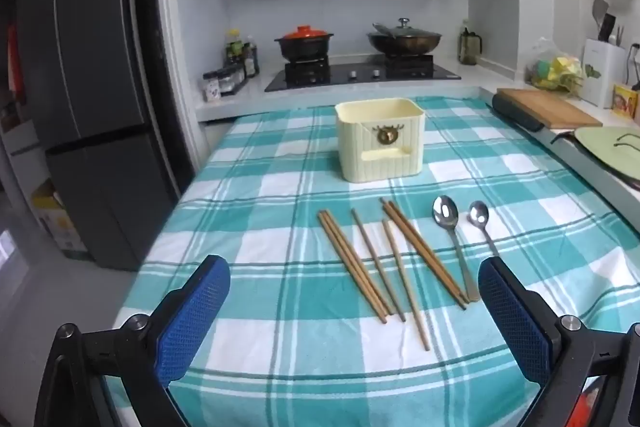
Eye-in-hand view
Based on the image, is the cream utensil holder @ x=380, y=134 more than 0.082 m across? Yes.
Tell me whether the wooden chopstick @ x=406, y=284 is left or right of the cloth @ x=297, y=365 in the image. Right.
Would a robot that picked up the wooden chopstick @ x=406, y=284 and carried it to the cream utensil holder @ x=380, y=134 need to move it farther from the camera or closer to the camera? Farther.
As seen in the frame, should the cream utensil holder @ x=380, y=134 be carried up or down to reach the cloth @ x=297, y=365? Down.
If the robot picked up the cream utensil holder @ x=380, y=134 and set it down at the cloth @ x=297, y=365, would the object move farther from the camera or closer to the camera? Closer.
